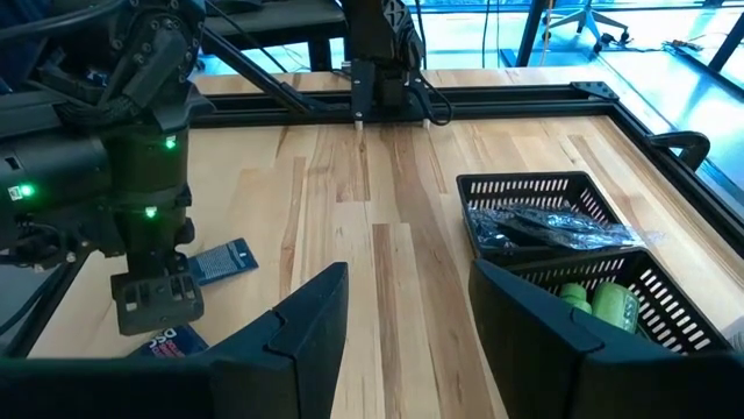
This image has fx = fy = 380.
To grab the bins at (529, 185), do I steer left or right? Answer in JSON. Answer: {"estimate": "right"}
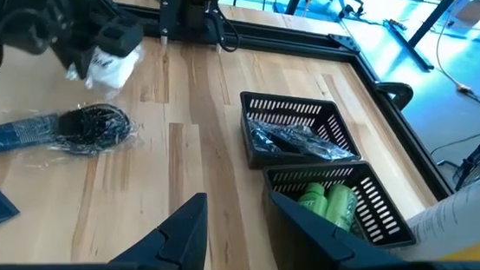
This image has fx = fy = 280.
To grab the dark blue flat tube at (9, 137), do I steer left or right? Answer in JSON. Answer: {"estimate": "left"}
